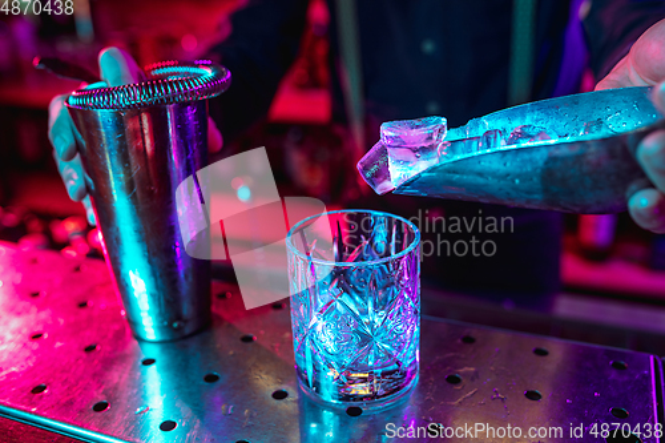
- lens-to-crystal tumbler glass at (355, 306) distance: 47.9cm
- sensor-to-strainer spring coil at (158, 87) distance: 47.5cm
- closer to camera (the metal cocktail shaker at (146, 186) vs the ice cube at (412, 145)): the ice cube
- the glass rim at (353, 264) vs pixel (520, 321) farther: pixel (520, 321)
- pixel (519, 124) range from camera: 44.4cm
